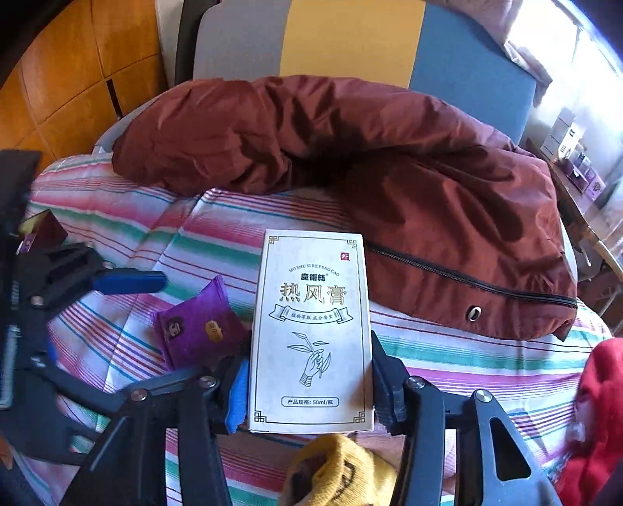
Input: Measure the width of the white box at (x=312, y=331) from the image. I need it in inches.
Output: 2.1in
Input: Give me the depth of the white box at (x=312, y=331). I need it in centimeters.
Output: 10.1cm
